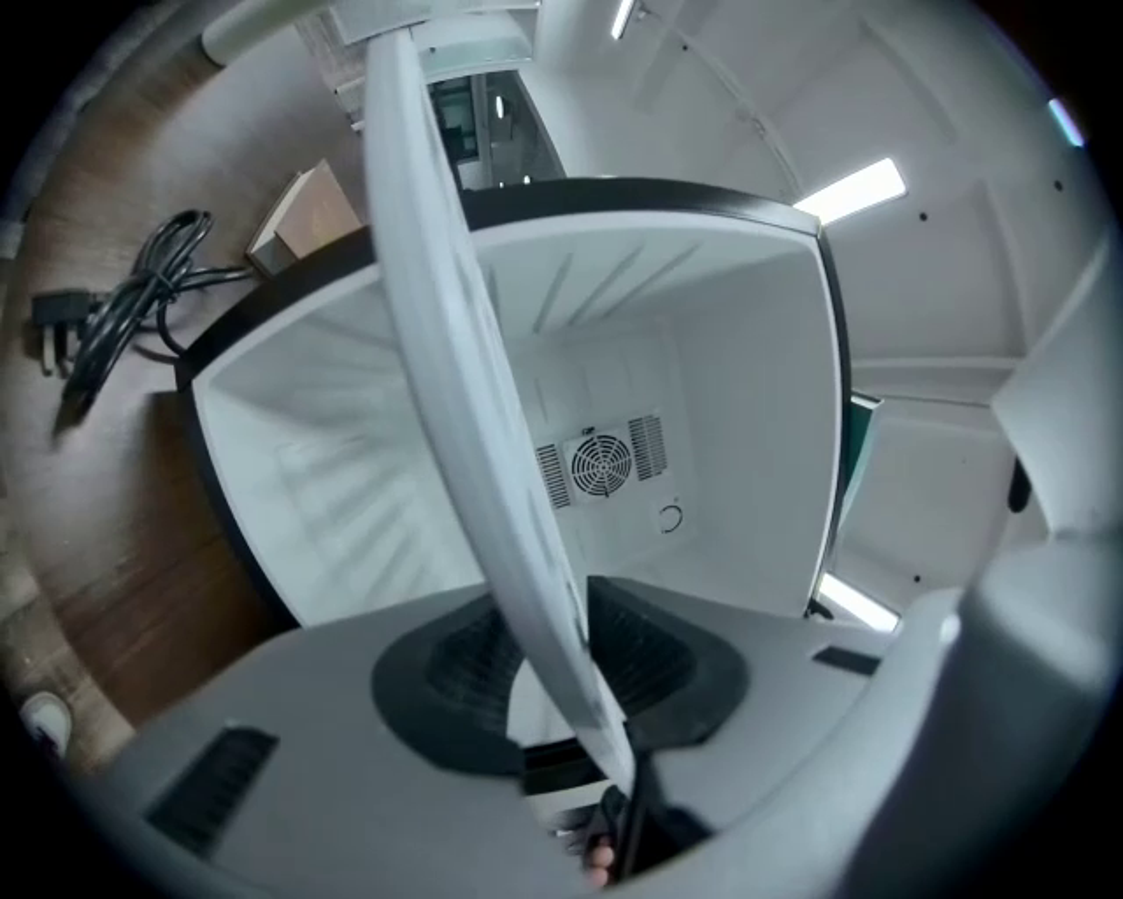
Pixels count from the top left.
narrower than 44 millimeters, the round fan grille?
No
